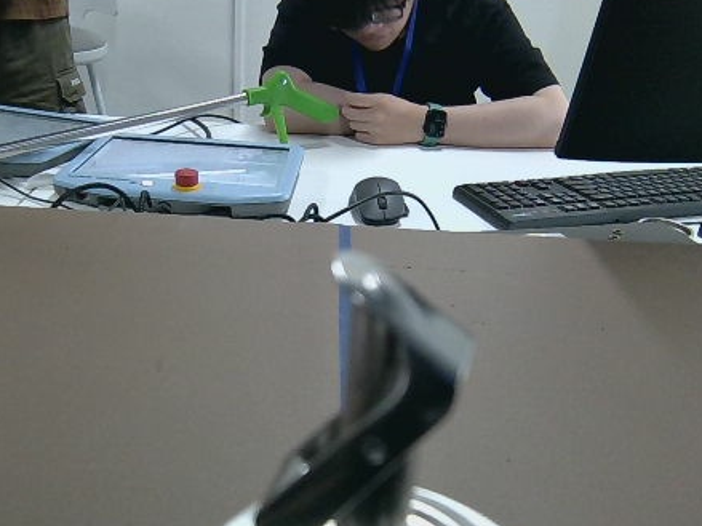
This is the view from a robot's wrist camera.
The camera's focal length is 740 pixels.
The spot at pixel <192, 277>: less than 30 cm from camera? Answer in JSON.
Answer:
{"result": false}
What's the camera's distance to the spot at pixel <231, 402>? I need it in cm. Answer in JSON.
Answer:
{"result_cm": 40.1}
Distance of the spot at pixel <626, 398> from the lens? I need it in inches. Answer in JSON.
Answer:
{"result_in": 17.3}
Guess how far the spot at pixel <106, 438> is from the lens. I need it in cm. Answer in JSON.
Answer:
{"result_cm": 36.4}
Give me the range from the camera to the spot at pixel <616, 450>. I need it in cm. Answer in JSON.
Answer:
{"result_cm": 39.5}
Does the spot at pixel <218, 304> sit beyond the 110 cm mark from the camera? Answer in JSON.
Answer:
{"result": false}
